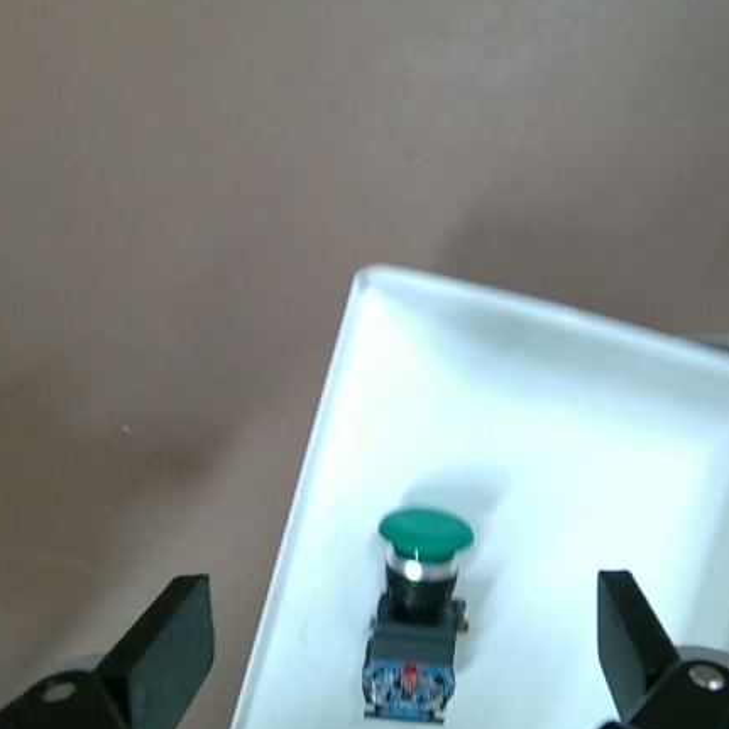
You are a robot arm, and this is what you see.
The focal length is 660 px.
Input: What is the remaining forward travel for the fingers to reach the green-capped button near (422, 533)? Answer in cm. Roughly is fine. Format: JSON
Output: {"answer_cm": 9}
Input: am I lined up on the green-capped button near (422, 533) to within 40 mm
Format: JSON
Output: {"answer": true}
